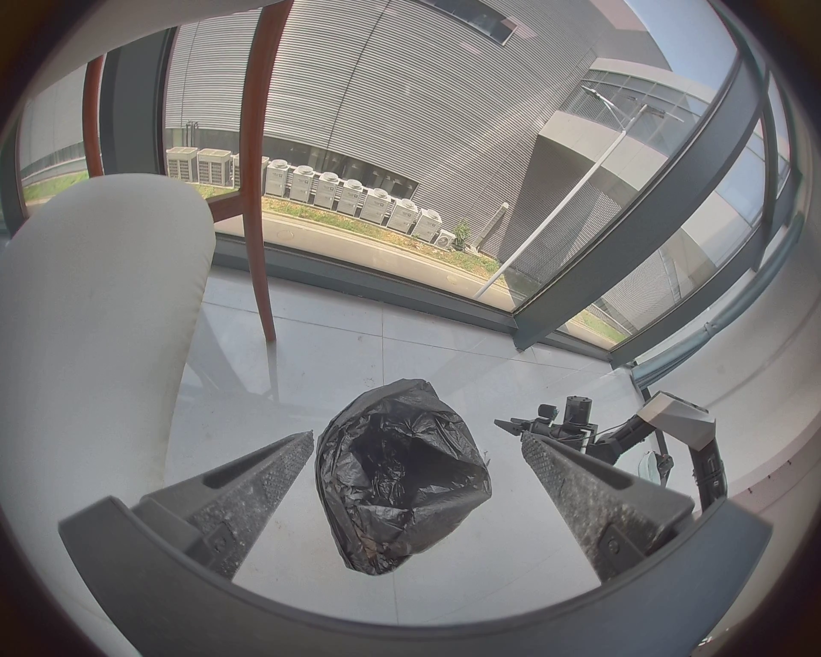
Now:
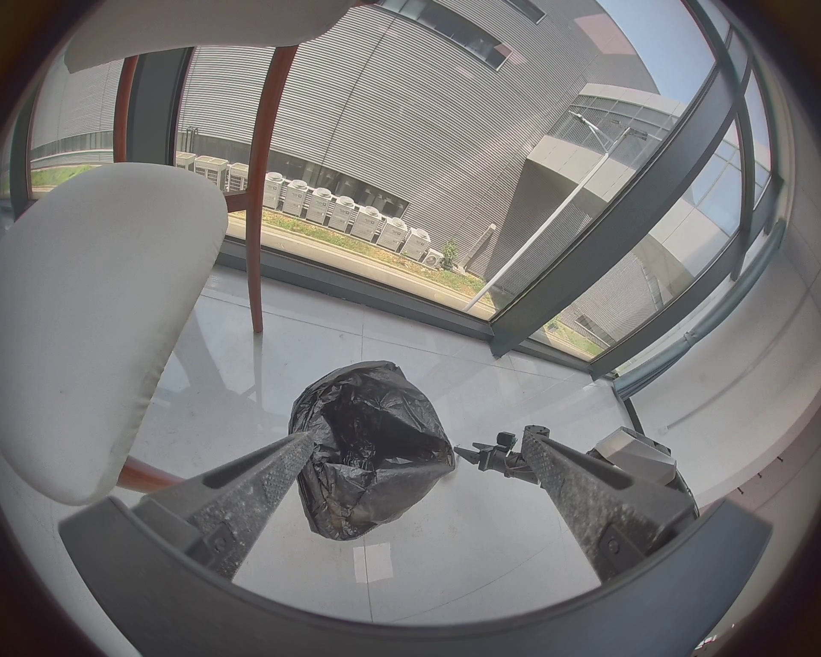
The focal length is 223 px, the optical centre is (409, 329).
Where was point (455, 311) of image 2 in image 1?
[477, 303]
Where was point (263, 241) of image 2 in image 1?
[268, 239]
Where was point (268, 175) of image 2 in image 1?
[273, 163]
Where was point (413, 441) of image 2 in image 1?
[447, 465]
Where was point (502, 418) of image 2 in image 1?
[525, 416]
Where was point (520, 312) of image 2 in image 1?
[544, 304]
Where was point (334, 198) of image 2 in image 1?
[341, 182]
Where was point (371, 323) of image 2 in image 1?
[390, 321]
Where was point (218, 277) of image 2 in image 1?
[224, 281]
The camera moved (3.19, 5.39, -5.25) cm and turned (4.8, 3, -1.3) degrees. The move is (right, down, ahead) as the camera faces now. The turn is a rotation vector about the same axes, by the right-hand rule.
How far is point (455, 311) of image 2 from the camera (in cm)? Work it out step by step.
In image 1: (477, 303)
Lens distortion: small
Corrected for the turn = (477, 303) rotated by (-4.8, -3, 1.3) degrees = (464, 323)
Shift in y = 323 - 311 = 12 px
Pixels from centre = 323 - 329 = -6 px
Depth = (focal length * move down - pixels from centre * move ahead) / shift = (223 * 5.39 - (-6) * (-5.25)) / 12 = (1201.97 - 31.5) / 12 = 1170.47 / 12 = 97.5 cm
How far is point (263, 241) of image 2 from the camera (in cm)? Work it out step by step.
In image 1: (268, 239)
Lens distortion: too large to triangulate
Estimated depth ≈ 63.8 cm
